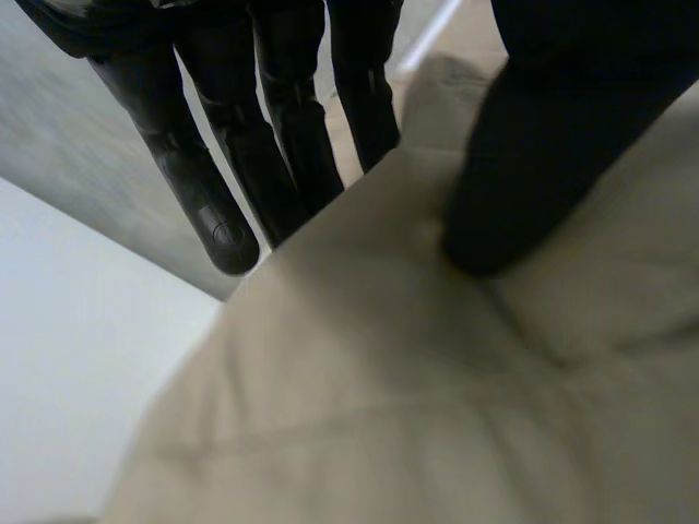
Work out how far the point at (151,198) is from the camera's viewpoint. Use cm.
49.3 centimetres
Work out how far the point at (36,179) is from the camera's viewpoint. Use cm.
45.7 centimetres
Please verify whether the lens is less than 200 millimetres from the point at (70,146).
nope
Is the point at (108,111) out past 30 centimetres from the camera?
yep
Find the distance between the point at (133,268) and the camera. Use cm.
48.7 centimetres
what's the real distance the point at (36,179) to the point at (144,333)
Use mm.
206 millimetres
